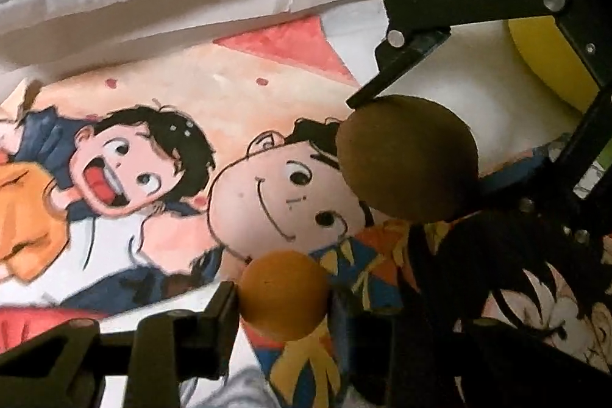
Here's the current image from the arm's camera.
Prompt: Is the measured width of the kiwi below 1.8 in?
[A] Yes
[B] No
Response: [B] No

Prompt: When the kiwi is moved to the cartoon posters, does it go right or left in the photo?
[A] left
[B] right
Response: [A] left

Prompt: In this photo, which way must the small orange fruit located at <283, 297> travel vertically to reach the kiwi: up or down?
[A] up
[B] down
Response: [A] up

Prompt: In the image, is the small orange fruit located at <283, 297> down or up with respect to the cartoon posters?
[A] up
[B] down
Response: [B] down

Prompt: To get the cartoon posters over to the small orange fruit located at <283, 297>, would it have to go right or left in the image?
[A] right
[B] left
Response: [A] right

